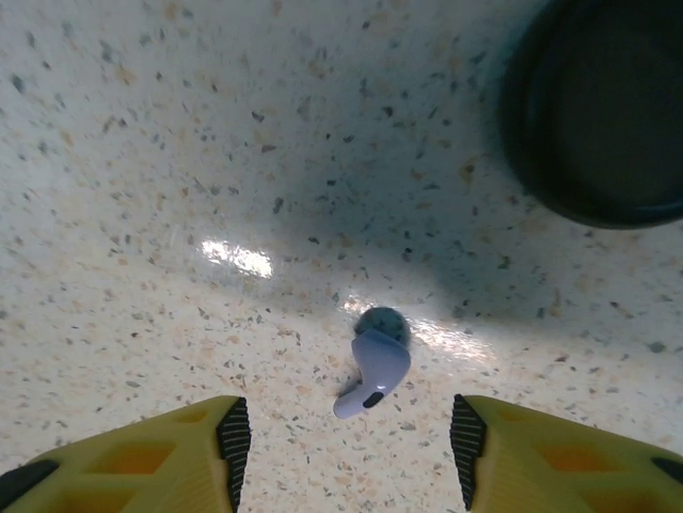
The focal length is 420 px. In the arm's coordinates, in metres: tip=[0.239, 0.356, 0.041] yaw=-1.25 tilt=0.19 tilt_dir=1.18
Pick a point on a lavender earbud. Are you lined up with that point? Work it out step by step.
Lavender earbud: at (374, 374)
Where the gripper would land: (358, 371)
Error right in the image: about 0.004 m
Error up in the image: about 0.000 m
Image right, in the arm's axes = (cos(yaw), sin(yaw)) = (cos(-1.25), sin(-1.25)) = (0.315, -0.949)
Image up, in the arm's axes = (-sin(yaw), cos(yaw)) = (0.949, 0.315)
Move = error right * image right + error up * image up = 0.004 * (0.315, -0.949) + 0.000 * (0.949, 0.315) = (0.001, -0.004) m
New position = tip + move = (0.239, 0.356) + (0.001, -0.004) = (0.240, 0.352) m
Distance to move = sqrt(0.001^2 + (-0.004)^2) = 0.004 m
Lined up (within 0.02 m)? 0.004 < 0.02, so yes
